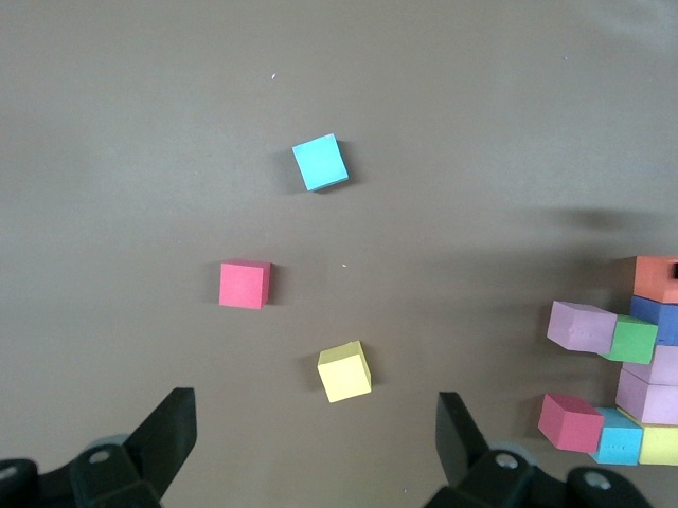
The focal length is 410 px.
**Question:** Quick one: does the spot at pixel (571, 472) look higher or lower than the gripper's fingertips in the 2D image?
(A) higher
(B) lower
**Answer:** (B) lower

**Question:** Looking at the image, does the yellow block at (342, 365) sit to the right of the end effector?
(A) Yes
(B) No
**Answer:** (A) Yes

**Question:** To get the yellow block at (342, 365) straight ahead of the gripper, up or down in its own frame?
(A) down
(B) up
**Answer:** (A) down

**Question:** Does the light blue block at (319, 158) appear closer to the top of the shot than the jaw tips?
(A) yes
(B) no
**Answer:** (A) yes

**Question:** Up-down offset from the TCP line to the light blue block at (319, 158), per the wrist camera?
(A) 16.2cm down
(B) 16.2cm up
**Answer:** (B) 16.2cm up

